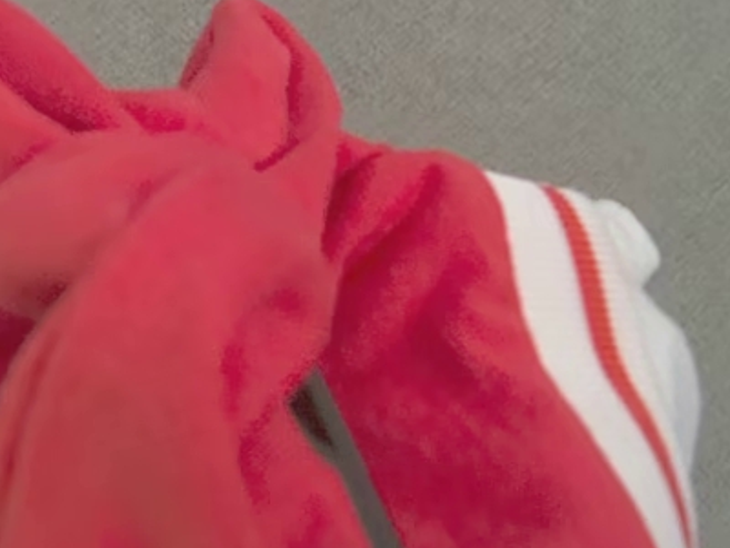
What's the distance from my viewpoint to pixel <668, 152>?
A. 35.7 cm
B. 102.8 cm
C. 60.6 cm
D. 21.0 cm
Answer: A
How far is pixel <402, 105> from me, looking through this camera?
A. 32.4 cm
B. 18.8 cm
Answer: A
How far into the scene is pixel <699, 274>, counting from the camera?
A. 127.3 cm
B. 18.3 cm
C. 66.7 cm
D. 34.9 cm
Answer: D
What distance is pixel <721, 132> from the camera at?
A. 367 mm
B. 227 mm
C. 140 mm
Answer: A
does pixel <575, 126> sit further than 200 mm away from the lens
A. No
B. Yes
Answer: B
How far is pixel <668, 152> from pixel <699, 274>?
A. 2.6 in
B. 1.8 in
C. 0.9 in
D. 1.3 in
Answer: B
